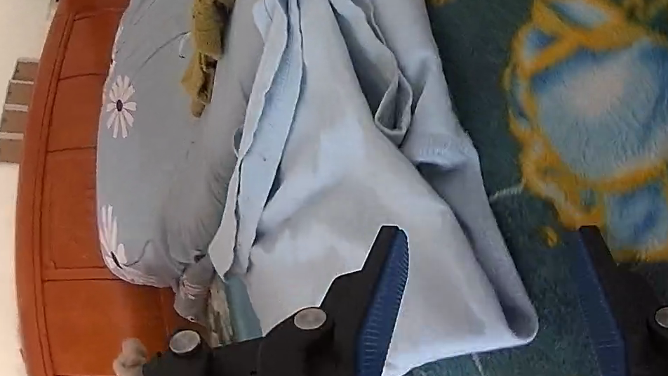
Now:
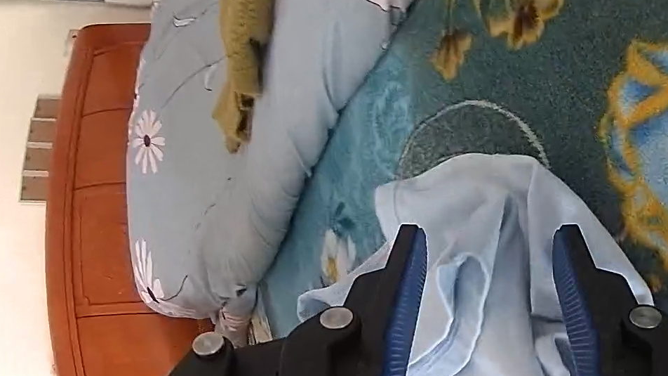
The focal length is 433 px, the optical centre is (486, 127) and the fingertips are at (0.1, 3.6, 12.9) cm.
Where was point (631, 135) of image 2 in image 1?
[531, 84]
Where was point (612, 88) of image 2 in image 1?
[517, 38]
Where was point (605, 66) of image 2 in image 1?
[513, 17]
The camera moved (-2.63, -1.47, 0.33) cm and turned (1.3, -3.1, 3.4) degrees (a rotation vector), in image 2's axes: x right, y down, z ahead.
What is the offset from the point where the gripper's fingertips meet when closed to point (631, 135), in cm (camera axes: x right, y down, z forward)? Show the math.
Same point in image 1: (531, 84)
Lens distortion: too large to triangulate
Estimated depth ≈ 13.8 cm
Right of the camera ≈ 4.8 cm
Down from the camera ≈ 0.3 cm
From the fingertips = (right, down, depth) - fingertips = (4.8, 0.3, 13.8) - (0.1, 3.6, 12.9) = (4.7, -3.3, 0.9) cm
If I closed now, would that point be between the fingertips? no
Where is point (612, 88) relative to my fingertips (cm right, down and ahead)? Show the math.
Same point in image 1: (517, 38)
Lens distortion: small
Without the rotation = (517, 38) rotated by (-1.3, 3.1, -3.4) degrees = (535, 45)
Shift in x = 535 - 612 = -77 px
Pixels from centre = 535 - 486 = 49 px
Depth = (focal length * move right - pixels from centre * move ahead) / shift = (433 * (-2.63) - 49 * 0.33) / (-77) = (-1138.79 - 16.17) / (-77) = -1154.96 / (-77) = 15.0 cm
Right of the camera = (x - centre x) * depth / focal length = (612 - 486) * 15.0 / 433 = 4.4 cm
Down from the camera = (y - centre y) * depth / focal length = (88 - 127) * 15.0 / 433 = -1.4 cm
From the fingertips = (right, down, depth) - fingertips = (4.4, -1.4, 15.0) - (0.1, 3.6, 12.9) = (4.3, -5.0, 2.1) cm
If I closed now, would that point be between the fingertips? no
